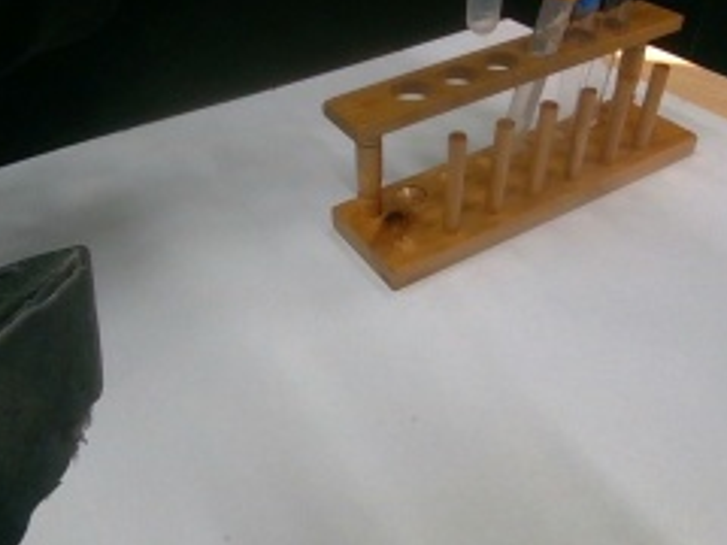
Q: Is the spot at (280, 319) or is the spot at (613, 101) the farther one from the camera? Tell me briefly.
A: The spot at (613, 101) is the farther one.
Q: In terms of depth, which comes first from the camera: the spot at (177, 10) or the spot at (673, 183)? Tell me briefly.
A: The spot at (673, 183) is closest.
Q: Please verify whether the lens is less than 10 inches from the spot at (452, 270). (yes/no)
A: no
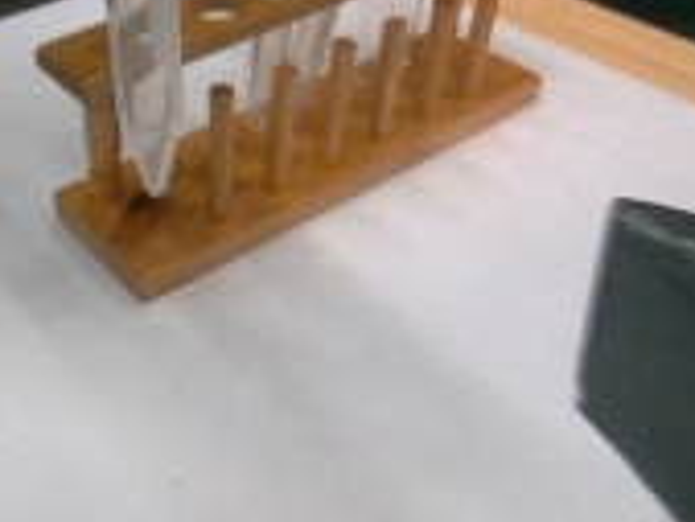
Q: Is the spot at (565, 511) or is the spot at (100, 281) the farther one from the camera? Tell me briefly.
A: The spot at (100, 281) is the farther one.
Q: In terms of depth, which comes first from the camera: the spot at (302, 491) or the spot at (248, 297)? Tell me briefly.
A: The spot at (302, 491) is closest.
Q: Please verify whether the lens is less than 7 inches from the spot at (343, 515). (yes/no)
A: no
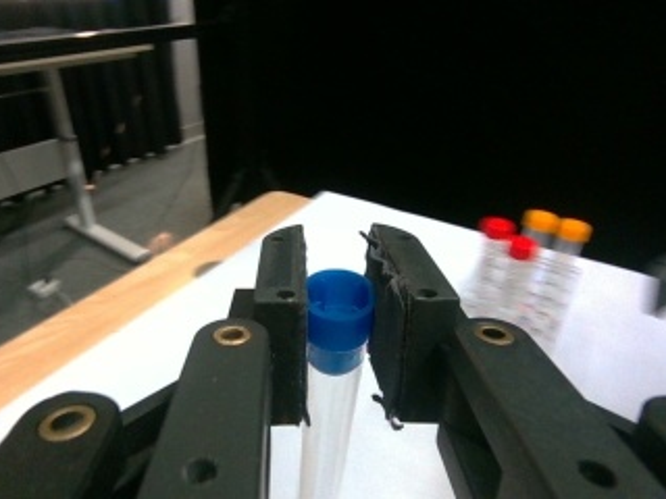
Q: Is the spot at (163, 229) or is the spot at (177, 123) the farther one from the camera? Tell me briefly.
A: The spot at (177, 123) is the farther one.
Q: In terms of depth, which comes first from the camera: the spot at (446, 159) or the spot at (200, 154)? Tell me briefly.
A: The spot at (446, 159) is closest.
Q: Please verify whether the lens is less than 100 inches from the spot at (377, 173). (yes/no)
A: yes
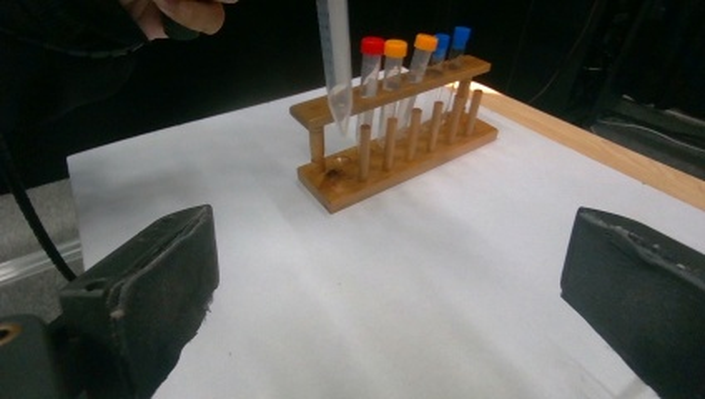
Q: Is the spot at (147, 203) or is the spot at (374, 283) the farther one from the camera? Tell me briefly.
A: The spot at (147, 203) is the farther one.
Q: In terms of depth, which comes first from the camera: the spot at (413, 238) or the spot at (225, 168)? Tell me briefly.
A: The spot at (413, 238) is closest.
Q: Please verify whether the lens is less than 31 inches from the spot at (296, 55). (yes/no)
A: no
